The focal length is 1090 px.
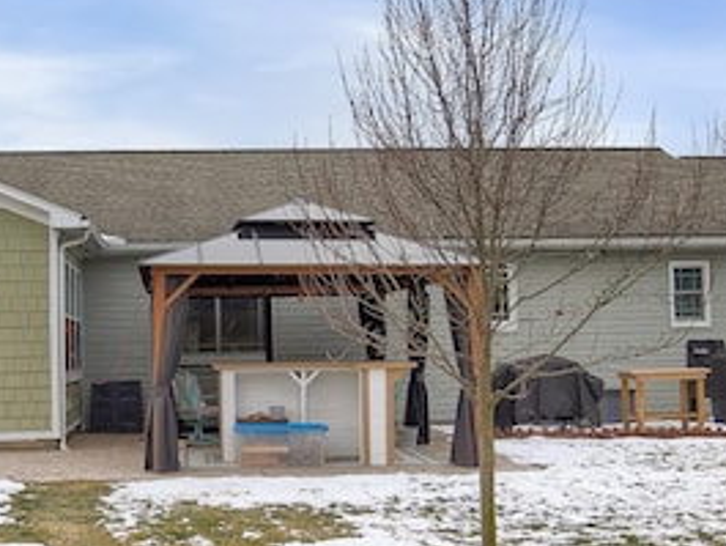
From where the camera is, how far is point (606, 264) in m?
16.6

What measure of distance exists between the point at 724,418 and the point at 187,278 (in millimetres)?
8292

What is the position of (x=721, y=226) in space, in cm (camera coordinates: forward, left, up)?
(1682, -535, 69)

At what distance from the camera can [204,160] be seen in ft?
64.0

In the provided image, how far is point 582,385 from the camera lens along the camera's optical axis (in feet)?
50.0

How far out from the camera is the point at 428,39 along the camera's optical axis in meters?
5.46

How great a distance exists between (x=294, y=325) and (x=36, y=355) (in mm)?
4753

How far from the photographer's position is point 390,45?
18.8 feet

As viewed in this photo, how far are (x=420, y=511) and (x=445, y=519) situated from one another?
0.35m

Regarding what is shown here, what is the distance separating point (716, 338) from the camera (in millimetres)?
16877

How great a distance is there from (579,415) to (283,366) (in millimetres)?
5336

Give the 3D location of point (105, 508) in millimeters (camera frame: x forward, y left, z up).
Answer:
(8627, 2082, -1902)

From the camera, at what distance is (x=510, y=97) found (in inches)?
209

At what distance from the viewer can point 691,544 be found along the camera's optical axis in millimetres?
7904

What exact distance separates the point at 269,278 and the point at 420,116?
8391 millimetres

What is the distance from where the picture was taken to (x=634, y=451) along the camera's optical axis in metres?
12.7

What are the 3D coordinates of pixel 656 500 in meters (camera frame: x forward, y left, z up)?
(9.53, -2.50, -1.96)
